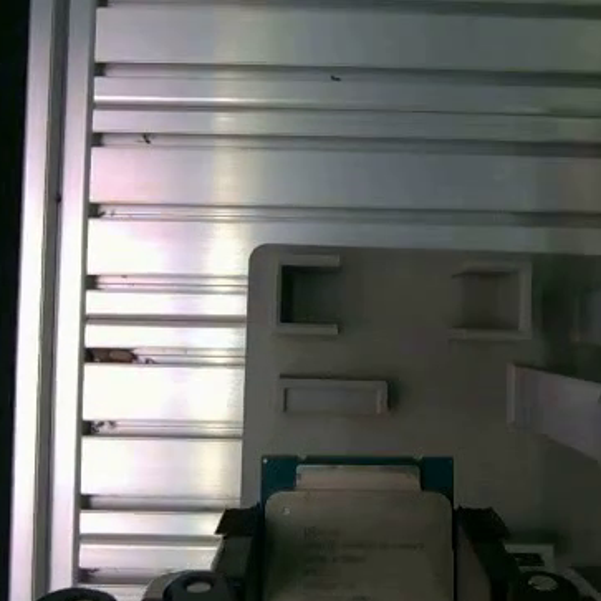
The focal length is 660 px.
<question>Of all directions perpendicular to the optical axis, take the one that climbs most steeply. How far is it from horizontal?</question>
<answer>approx. 2 degrees</answer>
